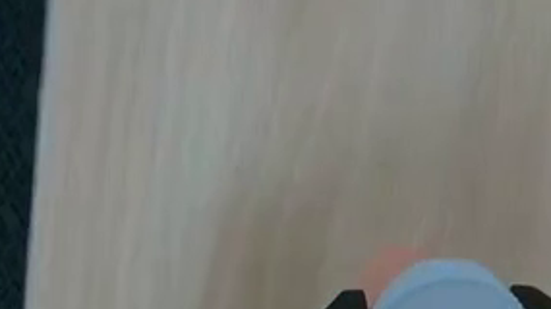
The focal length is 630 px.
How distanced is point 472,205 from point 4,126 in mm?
572

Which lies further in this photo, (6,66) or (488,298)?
(6,66)

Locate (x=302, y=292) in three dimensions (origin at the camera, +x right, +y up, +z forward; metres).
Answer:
(0.008, -0.037, 0.167)

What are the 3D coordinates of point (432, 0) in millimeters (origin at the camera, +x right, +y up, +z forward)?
(40, 39, 159)

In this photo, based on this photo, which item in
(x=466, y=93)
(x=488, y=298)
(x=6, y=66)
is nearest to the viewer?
(x=488, y=298)

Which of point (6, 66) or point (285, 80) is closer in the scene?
point (285, 80)

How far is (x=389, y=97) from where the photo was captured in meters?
0.162

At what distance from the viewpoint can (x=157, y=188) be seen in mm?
174

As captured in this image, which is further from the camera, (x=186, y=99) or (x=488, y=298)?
(x=186, y=99)

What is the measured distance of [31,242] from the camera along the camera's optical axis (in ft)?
0.594

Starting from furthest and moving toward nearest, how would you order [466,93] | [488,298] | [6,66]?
1. [6,66]
2. [466,93]
3. [488,298]

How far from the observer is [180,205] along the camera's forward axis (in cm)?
17.3

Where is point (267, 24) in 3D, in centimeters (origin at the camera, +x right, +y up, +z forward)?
(-0.1, 3.3, 16.8)

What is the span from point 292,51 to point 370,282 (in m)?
0.064

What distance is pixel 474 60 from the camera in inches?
6.20

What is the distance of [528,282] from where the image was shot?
0.509 ft

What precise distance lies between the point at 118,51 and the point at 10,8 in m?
0.514

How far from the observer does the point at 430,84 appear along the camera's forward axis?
0.524 ft

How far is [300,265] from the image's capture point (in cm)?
16.7

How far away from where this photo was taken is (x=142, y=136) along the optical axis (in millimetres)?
175

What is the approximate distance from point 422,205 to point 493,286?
0.076 m

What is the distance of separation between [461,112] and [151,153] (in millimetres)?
82
